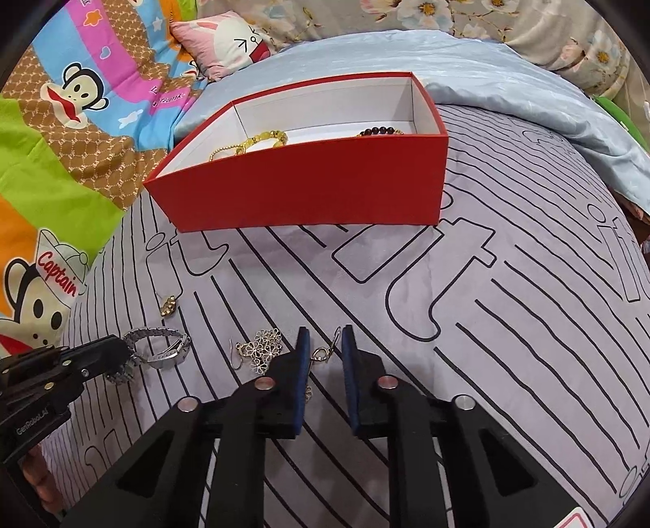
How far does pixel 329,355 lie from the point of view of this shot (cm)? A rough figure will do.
Roughly 13 cm from the viewpoint.
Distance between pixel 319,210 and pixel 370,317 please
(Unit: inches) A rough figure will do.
They're about 3 in apart.
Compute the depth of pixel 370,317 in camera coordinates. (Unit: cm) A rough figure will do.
13 cm or so.
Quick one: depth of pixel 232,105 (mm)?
Pixel 232,105 sits about 260 mm away.
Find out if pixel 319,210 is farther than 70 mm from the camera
yes
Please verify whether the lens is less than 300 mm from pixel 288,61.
no
